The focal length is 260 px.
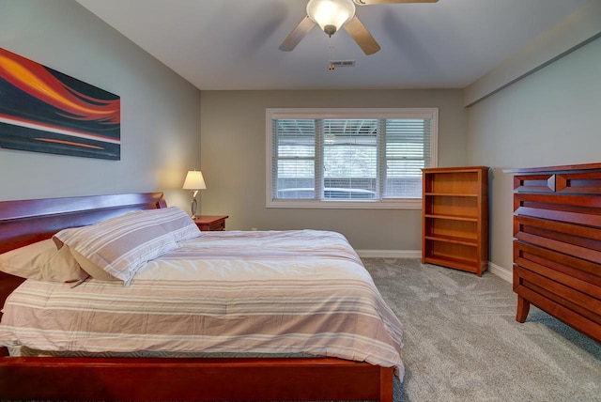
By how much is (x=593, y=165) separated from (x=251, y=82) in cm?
348

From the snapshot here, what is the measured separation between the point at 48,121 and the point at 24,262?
991mm

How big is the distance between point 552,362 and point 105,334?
103 inches

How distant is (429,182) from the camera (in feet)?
12.4

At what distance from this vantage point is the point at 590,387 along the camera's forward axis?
1.47 m

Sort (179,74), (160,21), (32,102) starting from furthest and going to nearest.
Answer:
1. (179,74)
2. (160,21)
3. (32,102)

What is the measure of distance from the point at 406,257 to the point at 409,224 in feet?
1.62

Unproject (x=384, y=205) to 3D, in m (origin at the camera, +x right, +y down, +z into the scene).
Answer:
(1.26, 0.06, 3.94)

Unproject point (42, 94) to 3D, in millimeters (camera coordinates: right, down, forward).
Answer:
(-1704, -704, 1738)

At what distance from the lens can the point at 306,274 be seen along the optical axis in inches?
55.4

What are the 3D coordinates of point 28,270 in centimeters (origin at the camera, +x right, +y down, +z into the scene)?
(-139, 36, 135)

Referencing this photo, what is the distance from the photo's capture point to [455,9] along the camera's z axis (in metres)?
2.10

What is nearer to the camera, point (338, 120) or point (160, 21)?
point (160, 21)

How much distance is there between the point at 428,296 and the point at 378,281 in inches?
21.6

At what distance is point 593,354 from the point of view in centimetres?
174

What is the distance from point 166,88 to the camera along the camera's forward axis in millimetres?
3123

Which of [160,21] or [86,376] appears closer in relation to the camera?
[86,376]

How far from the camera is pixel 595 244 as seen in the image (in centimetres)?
151

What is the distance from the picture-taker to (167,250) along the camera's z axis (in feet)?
6.09

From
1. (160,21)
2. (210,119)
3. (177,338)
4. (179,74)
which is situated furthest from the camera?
(210,119)

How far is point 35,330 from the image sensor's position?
128 centimetres

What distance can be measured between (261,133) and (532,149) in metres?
3.28

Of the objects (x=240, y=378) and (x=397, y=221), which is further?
(x=397, y=221)
